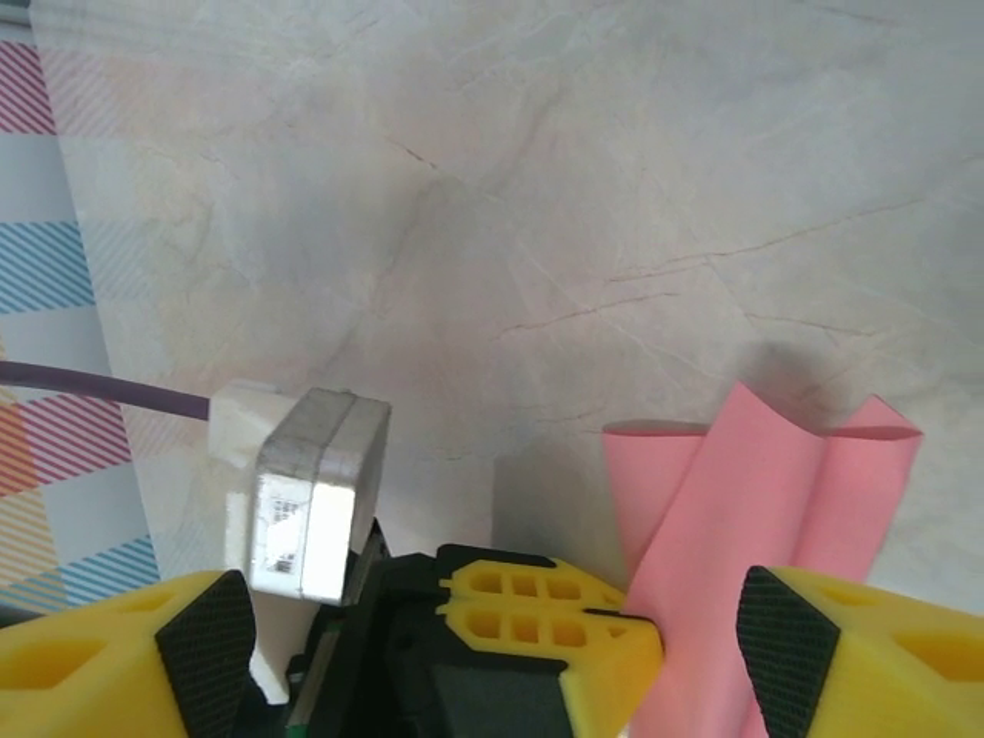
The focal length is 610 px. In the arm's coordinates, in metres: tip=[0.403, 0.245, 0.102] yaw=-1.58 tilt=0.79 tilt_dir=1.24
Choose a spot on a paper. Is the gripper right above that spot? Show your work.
Paper: at (771, 492)
Spot straight below the gripper: (734, 447)
Offset right in the image ≈ 0.010 m
Offset up in the image ≈ -0.009 m
Image right, in the arm's axes = (cos(yaw), sin(yaw)) = (cos(-1.58), sin(-1.58)) = (-0.009, -1.000)
Image up, in the arm's axes = (-sin(yaw), cos(yaw)) = (1.000, -0.009)
Move = offset right × image right + offset up × image up = 0.010 × (-0.009, -1.000) + (-0.009) × (1.000, -0.009) = (-0.009, -0.010) m
New position = tip + move = (0.403, 0.245) + (-0.009, -0.010) = (0.394, 0.235) m
Length of the move = √((-0.009)² + (-0.010)²) = 0.013 m
Lined up (within 0.02 m)? 0.013 < 0.02, so yes
